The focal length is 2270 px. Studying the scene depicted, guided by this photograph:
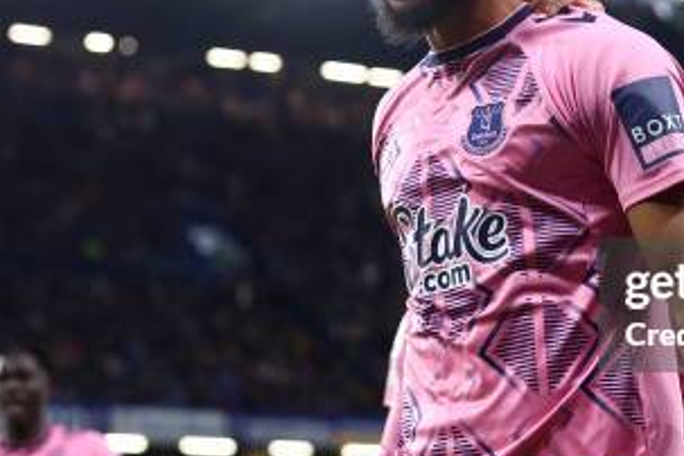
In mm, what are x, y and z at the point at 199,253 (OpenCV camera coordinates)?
(-2119, 385, 34057)

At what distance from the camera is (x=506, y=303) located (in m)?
3.74

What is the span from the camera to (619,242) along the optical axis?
375cm

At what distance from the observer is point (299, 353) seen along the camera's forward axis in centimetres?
3207

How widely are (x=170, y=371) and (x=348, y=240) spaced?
6.88 m

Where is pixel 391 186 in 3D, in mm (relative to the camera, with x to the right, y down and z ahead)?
(88, -74, 4044)

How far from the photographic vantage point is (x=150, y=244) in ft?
111

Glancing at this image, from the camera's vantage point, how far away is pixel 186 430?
28.2m

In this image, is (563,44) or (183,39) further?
(183,39)

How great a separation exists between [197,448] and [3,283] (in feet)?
11.4

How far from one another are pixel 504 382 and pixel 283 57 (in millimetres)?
33358

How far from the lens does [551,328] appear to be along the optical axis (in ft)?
12.2

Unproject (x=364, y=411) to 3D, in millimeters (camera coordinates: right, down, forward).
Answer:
(304, 2457, 30431)

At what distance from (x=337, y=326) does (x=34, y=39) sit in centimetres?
682

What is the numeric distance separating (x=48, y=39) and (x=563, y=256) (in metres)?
32.4

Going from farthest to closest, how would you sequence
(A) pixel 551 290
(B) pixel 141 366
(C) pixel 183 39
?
(C) pixel 183 39
(B) pixel 141 366
(A) pixel 551 290

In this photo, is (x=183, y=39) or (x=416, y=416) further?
(x=183, y=39)

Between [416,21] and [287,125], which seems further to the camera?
[287,125]

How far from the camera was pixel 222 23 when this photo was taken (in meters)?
35.4

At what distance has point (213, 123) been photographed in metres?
37.1

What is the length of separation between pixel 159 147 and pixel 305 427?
7873 mm

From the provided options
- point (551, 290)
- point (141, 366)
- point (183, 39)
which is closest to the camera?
point (551, 290)

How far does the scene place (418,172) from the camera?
3.94 m
